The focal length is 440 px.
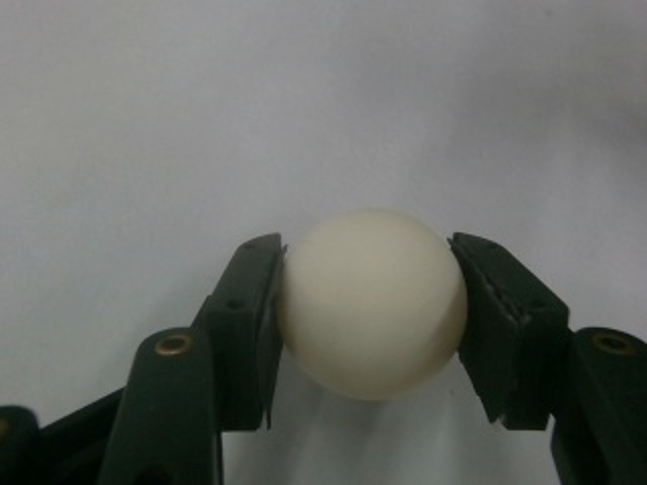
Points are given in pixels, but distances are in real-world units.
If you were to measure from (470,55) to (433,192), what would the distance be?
87 millimetres

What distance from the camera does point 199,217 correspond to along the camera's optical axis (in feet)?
0.451

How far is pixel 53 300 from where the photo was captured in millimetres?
118

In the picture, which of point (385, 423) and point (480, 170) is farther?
point (480, 170)

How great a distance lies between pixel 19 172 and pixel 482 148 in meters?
0.162

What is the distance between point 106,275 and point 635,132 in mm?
214

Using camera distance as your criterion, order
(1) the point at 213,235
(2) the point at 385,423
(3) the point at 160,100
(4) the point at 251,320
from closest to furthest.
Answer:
(4) the point at 251,320, (2) the point at 385,423, (1) the point at 213,235, (3) the point at 160,100

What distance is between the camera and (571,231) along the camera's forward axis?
0.504 feet

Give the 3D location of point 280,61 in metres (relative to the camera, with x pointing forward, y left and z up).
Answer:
(0.182, 0.018, 0.075)

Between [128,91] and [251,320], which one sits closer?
[251,320]

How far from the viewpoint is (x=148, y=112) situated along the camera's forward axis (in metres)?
0.158

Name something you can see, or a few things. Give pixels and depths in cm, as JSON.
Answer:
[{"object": "ball", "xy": [371, 304], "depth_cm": 6.9}]

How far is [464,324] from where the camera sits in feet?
0.267

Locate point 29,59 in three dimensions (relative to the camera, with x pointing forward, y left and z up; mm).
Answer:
(165, 112, 70)

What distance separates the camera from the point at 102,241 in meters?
0.129

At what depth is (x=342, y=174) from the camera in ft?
0.505

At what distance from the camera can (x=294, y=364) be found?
0.366 ft

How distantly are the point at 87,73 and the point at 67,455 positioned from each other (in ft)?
0.492
